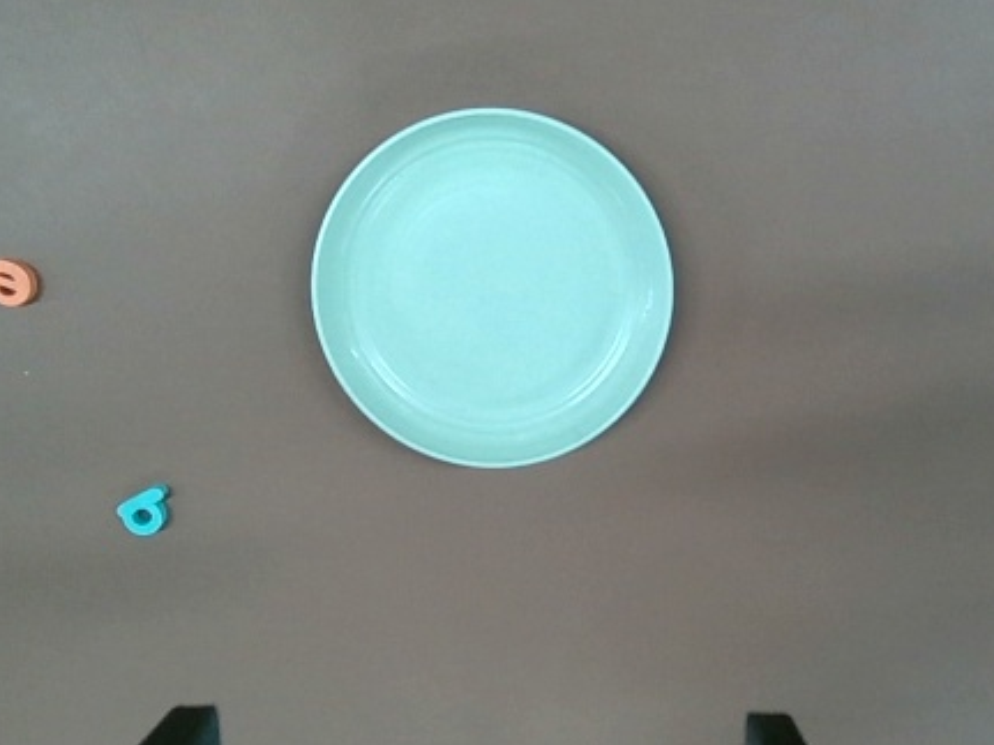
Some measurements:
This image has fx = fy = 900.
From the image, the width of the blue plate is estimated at 20 cm.
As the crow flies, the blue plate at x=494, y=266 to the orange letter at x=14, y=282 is 27 cm.
